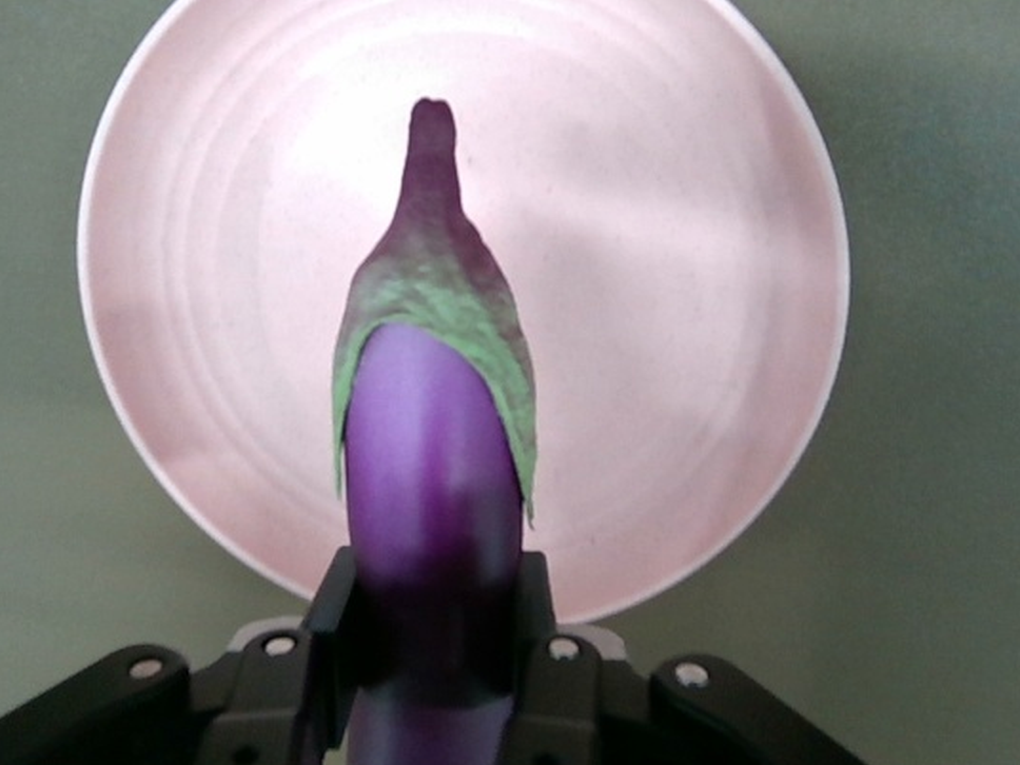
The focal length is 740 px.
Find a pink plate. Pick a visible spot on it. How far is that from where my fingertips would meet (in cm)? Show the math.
Where the fingertips would meet: pixel (439, 620), depth ≈ 16.4 cm
Pink plate: pixel (651, 195), depth ≈ 19.6 cm
Ahead = object depth - fingertip depth = 19.6 - 16.4 = 3.2 cm
Right of the fingertips ≈ 5.4 cm
Down from the fingertips ≈ -10.1 cm
Distance = sqrt(ahead^2 + right^2 + down^2) = sqrt(3.2^2 + 5.4^2 + (-10.1)^2) = 11.9 cm
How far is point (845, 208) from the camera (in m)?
0.198
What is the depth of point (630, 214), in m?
0.199
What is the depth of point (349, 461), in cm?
12.2
